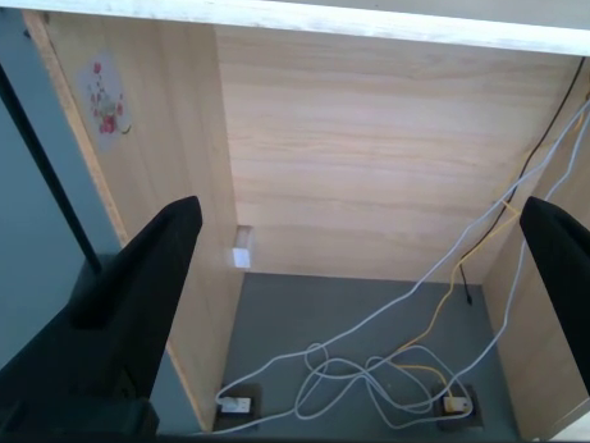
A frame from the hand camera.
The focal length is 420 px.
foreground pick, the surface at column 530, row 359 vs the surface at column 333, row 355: surface at column 530, row 359
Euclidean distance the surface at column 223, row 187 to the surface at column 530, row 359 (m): 0.832
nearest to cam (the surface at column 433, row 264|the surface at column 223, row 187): surface at column 223, row 187
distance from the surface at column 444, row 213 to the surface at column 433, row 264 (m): 0.210
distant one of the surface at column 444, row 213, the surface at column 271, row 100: surface at column 444, row 213
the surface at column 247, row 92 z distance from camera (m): 0.887
